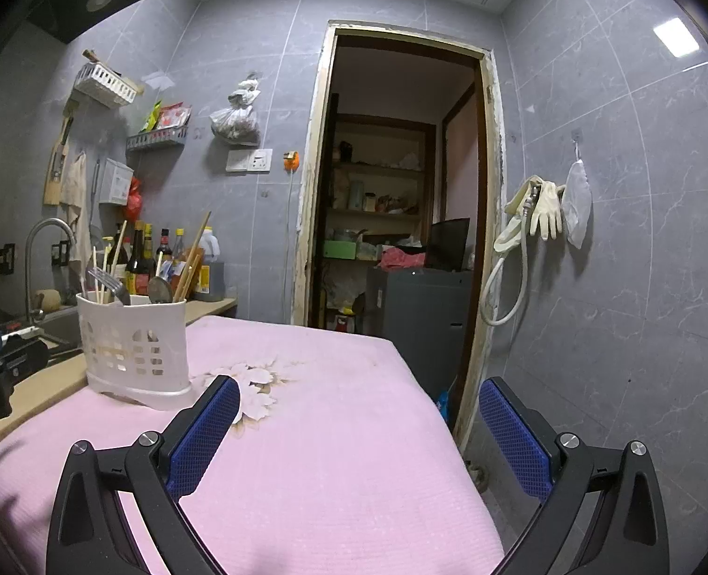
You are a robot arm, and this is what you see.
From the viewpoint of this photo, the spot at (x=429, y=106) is 2010 millimeters away.
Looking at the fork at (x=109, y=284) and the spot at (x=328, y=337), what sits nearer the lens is the fork at (x=109, y=284).
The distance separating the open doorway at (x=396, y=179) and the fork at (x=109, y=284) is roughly 2262 millimeters.
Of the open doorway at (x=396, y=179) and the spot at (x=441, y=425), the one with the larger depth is the open doorway at (x=396, y=179).
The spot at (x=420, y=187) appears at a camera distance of 2194 millimeters.
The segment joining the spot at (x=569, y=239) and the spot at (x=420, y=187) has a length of 1676 millimeters.
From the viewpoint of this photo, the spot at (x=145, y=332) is 257 millimeters away.
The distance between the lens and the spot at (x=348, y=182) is 2193 millimeters.
